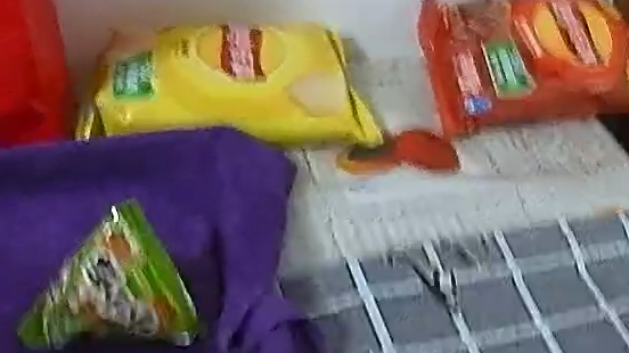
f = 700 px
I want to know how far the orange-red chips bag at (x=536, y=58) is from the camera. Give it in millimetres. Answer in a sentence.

The distance from the camera to the orange-red chips bag at (x=536, y=58) is 467 mm.

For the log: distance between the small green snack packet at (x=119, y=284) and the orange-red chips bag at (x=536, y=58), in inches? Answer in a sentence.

The actual distance between the small green snack packet at (x=119, y=284) and the orange-red chips bag at (x=536, y=58) is close to 13.4 in.

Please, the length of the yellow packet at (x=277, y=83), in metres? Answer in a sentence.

The length of the yellow packet at (x=277, y=83) is about 0.167 m.

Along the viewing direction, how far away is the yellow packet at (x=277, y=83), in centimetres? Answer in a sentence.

The camera sees the yellow packet at (x=277, y=83) at a depth of 44.5 cm.

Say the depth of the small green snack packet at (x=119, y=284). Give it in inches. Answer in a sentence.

Seen from the camera, the small green snack packet at (x=119, y=284) lies at a depth of 12.3 in.

